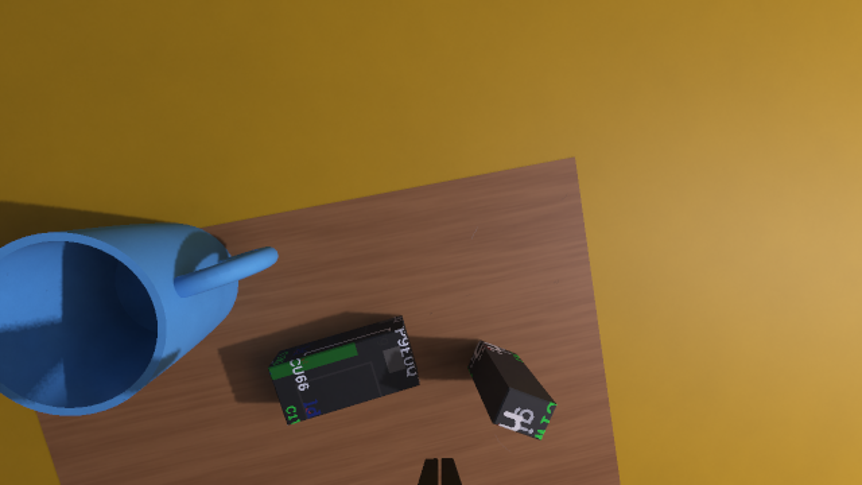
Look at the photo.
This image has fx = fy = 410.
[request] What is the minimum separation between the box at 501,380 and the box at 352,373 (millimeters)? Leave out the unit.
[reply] 33
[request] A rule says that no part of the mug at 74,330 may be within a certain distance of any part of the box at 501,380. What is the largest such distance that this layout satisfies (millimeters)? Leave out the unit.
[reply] 131
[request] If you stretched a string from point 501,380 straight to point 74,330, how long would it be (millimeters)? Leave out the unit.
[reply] 218
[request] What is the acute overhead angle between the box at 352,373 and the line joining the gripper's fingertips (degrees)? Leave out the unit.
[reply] 14
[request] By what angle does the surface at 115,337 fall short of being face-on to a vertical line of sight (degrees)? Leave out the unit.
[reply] 88
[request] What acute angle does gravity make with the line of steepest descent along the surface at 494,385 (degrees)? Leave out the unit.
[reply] 0
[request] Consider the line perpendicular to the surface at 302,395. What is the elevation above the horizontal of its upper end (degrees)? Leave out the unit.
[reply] 90
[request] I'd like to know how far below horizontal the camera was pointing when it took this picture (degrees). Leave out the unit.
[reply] 81
